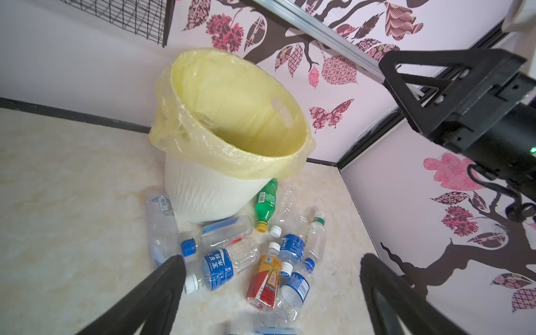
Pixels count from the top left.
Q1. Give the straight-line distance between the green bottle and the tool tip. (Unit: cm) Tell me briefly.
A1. 44.1 cm in a straight line.

